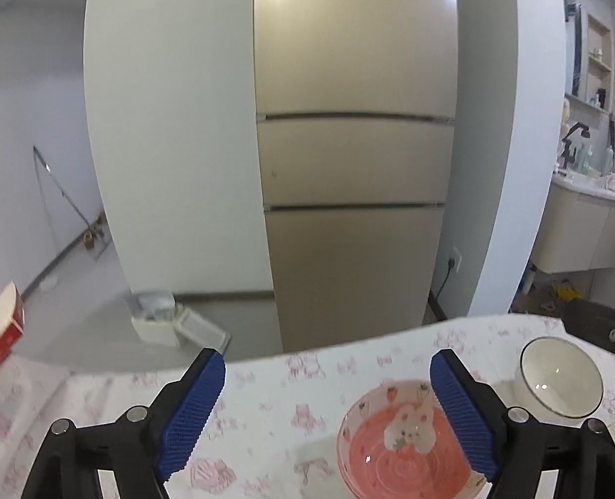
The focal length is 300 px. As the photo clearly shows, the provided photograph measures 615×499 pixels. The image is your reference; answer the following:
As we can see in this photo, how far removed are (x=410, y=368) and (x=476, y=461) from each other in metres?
0.278

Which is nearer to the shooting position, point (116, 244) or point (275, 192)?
point (275, 192)

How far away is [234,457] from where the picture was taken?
0.751 feet

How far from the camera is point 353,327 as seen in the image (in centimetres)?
100.8

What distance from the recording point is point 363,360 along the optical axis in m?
0.333

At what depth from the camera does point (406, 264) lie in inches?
34.97

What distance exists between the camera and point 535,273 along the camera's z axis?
1501 mm

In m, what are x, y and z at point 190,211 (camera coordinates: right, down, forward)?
(-0.543, -0.180, 1.331)

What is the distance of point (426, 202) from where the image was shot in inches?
31.32

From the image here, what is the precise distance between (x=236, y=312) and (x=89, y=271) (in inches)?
55.12

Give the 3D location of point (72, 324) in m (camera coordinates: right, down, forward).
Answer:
(-1.430, 0.415, 1.371)

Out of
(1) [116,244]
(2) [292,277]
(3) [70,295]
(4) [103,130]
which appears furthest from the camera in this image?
(3) [70,295]

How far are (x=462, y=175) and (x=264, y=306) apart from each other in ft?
3.704

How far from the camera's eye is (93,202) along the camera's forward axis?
249.2 cm

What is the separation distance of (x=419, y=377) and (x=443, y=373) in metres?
0.244

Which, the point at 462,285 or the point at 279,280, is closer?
the point at 279,280

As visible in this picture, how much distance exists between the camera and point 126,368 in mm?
1138

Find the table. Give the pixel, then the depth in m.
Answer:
(268, 430), 0.256 m

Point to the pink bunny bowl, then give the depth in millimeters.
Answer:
(407,459), 203 millimeters
